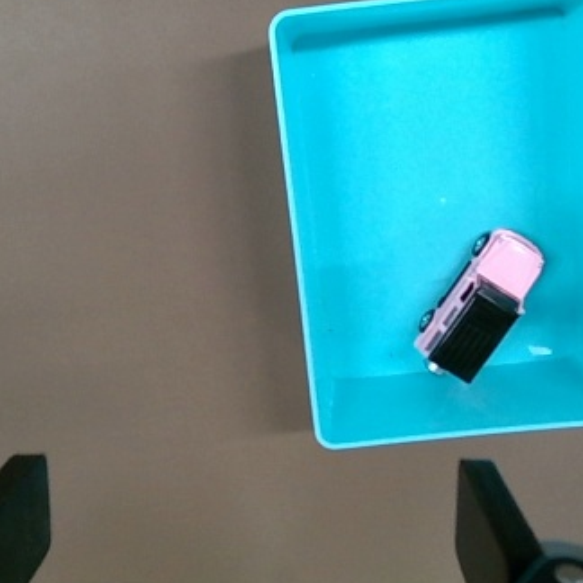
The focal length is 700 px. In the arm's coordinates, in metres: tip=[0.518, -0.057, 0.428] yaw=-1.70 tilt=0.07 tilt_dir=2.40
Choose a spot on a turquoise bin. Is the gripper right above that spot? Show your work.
Turquoise bin: at (443, 117)
Spot straight below the gripper: (308, 208)
Offset right in the picture ≈ 0.110 m
Offset up in the picture ≈ 0.071 m
Picture right, in the arm's axes = (cos(yaw), sin(yaw)) = (cos(-1.70), sin(-1.70)) = (-0.129, -0.992)
Picture up, in the arm's axes = (-sin(yaw), cos(yaw)) = (0.992, -0.129)
Move = offset right × picture right + offset up × picture up = 0.110 × (-0.129, -0.992) + 0.071 × (0.992, -0.129) = (0.056, -0.118) m
New position = tip + move = (0.518, -0.057) + (0.056, -0.118) = (0.574, -0.175) m
Distance to move = √(0.056² + (-0.118)²) = 0.131 m
Lined up (within 0.02 m)? 0.131 ≥ 0.02, so no
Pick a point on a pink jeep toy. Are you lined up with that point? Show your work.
Pink jeep toy: at (472, 317)
Spot straight below the gripper: (308, 208)
Offset right in the picture ≈ 0.127 m
Offset up in the picture ≈ -0.080 m
Picture right, in the arm's axes = (cos(yaw), sin(yaw)) = (cos(-1.70), sin(-1.70)) = (-0.129, -0.992)
Picture up, in the arm's axes = (-sin(yaw), cos(yaw)) = (0.992, -0.129)
Move = offset right × picture right + offset up × picture up = 0.127 × (-0.129, -0.992) + (-0.080) × (0.992, -0.129) = (-0.096, -0.116) m
New position = tip + move = (0.518, -0.057) + (-0.096, -0.116) = (0.422, -0.173) m
Distance to move = √((-0.096)² + (-0.116)²) = 0.151 m
Lined up (within 0.02 m)? 0.151 ≥ 0.02, so no
